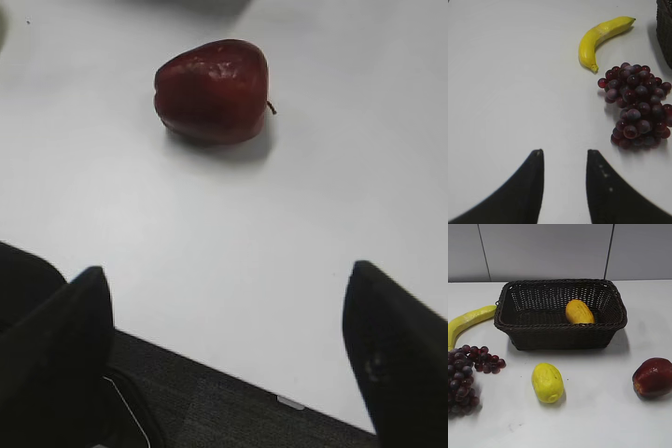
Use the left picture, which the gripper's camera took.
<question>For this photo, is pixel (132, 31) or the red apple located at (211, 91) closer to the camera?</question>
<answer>the red apple located at (211, 91)</answer>
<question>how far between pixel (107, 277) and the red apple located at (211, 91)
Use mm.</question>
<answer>143 millimeters</answer>
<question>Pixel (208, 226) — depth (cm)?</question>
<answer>32.8 centimeters</answer>
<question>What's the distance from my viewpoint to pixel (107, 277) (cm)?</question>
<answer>31.5 centimeters</answer>
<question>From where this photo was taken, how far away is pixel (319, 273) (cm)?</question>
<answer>32.0 centimeters</answer>
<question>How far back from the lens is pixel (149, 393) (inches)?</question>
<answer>40.5 inches</answer>
